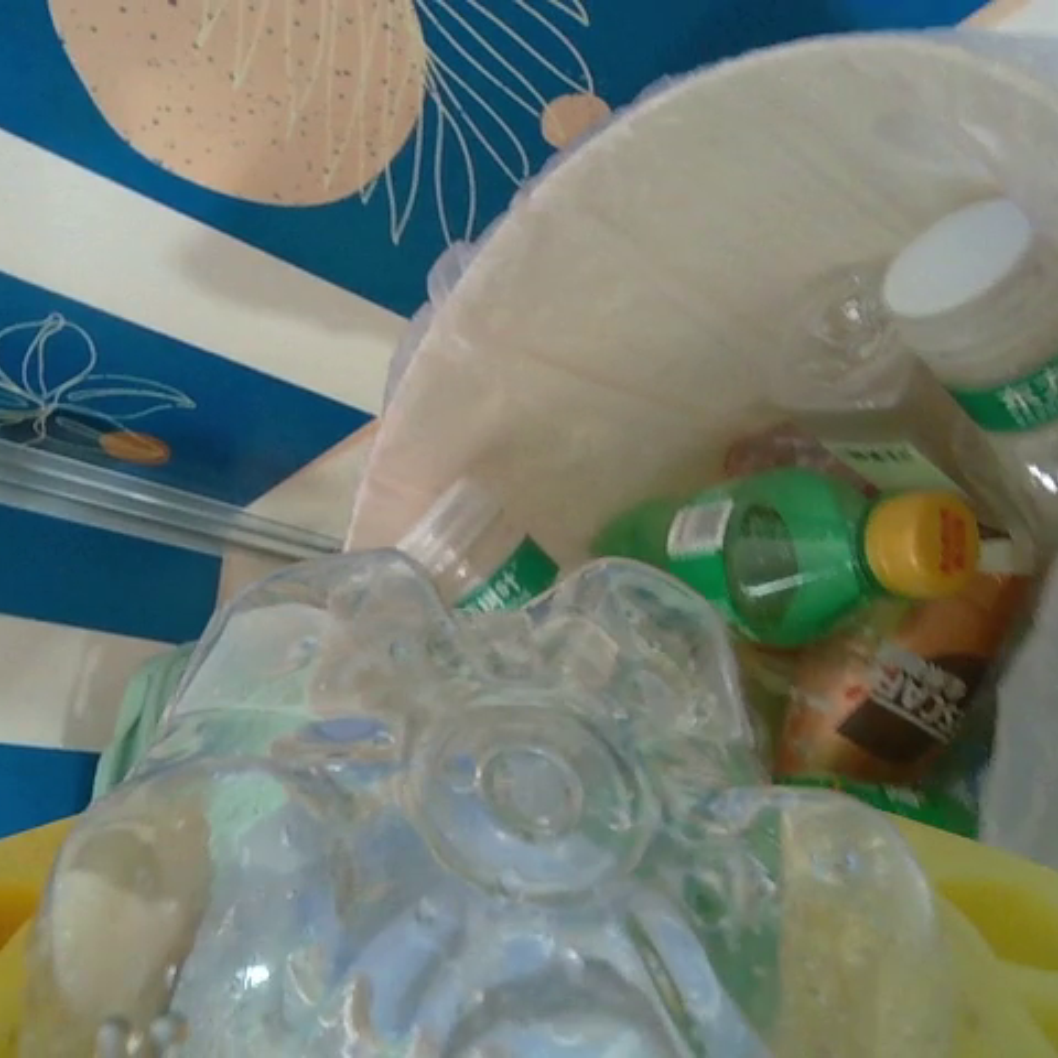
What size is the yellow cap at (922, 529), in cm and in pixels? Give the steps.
True size ~ 3.0 cm
Opposite edges: (922, 492), (922, 598)
Size in the image = 598 - 492 = 106 px
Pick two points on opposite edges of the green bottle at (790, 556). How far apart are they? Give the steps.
True size ~ 5.9 cm
Opposite edges: (769, 473), (811, 639)
Size in the image = sqrt((811 - 769)**2 + (639 - 473)**2) = 171 px
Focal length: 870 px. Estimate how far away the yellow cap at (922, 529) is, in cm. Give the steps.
Distance from the camera = focal length * true size / size in the image = 870 * 3.0 / 106 = 24.6 cm
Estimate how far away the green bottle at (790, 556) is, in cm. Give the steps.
Distance from the camera = focal length * true size / size in the image = 870 * 5.9 / 171 = 30.0 cm
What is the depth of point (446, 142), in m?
0.439
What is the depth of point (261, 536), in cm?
90.2
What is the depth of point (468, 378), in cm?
32.7
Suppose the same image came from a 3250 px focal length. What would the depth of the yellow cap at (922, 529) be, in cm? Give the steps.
Distance from the camera = focal length * true size / size in the image = 3250 * 3.0 / 106 = 92.0 cm
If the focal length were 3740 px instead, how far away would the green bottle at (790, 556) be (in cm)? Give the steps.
Distance from the camera = focal length * true size / size in the image = 3740 * 5.9 / 171 = 129.0 cm
